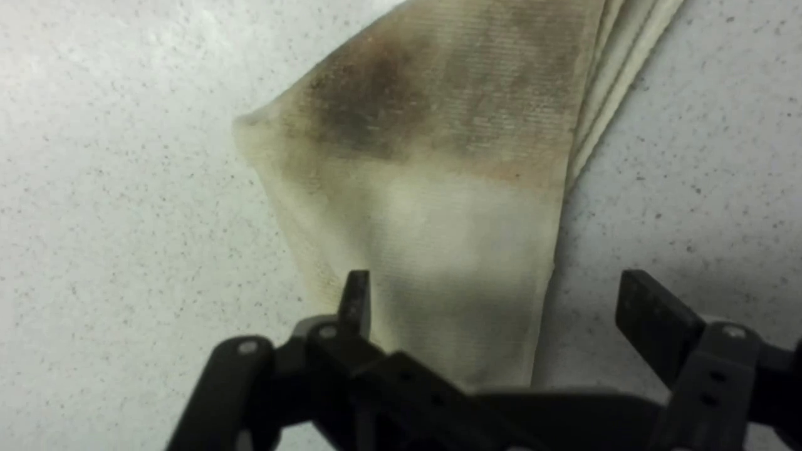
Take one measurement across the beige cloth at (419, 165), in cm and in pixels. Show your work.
Physical span ≈ 13.3 cm
Endpoints: (236, 120), (561, 201)
Span in the image = sqrt((561 - 236)^2 + (201 - 120)^2) = 335 px
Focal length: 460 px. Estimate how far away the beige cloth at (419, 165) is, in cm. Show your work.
Distance = focal length * physical span / span in the image = 460 * 13.3 / 335 = 18.3 cm
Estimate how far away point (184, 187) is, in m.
0.222
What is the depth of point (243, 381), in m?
0.096
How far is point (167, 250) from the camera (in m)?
0.231
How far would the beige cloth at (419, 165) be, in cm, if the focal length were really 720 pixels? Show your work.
Distance = focal length * physical span / span in the image = 720 * 13.3 / 335 = 28.6 cm
